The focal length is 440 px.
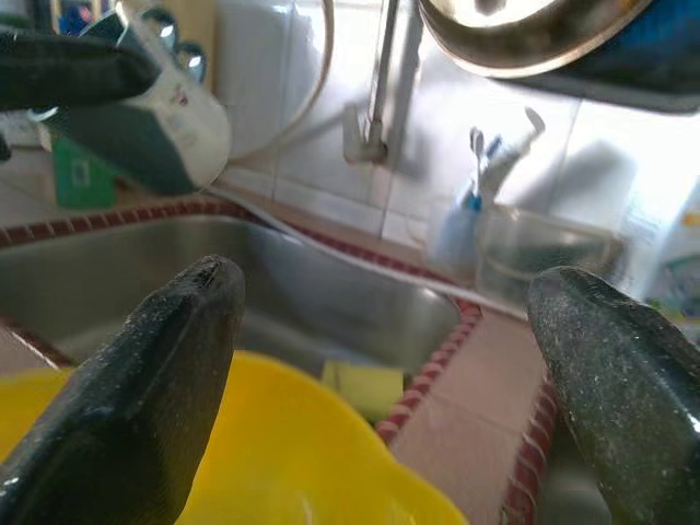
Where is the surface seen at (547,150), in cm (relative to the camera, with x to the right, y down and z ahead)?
(20.8, -11.2, 46.8)

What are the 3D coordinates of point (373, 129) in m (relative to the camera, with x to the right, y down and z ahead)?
(0.026, -0.150, 0.527)

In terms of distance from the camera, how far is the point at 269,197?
0.668 meters

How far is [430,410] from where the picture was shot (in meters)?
0.276

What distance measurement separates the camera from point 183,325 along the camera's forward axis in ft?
0.223

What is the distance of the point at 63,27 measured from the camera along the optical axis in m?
0.448

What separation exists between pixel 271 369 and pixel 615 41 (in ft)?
1.313

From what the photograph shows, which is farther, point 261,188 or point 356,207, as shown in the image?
point 261,188

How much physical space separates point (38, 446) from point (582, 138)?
0.503 meters

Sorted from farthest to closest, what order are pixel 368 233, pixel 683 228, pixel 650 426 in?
pixel 368 233 → pixel 683 228 → pixel 650 426

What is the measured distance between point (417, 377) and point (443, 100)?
33.8 centimetres

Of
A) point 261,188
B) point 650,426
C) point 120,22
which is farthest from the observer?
point 261,188

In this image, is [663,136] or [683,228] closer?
[683,228]

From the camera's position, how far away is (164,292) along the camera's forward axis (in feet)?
0.251

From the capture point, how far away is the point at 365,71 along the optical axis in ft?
1.798

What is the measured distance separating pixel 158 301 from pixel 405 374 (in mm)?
452

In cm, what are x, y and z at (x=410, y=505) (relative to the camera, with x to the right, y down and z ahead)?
(1.9, 8.2, 14.4)

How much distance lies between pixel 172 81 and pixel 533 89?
37.0 centimetres

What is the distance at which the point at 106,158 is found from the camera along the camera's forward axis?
0.821 ft

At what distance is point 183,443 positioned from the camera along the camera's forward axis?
0.223 ft

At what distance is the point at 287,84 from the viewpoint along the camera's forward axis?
0.609 meters

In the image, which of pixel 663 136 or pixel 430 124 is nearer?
pixel 663 136

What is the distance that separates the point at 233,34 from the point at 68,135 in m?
0.476
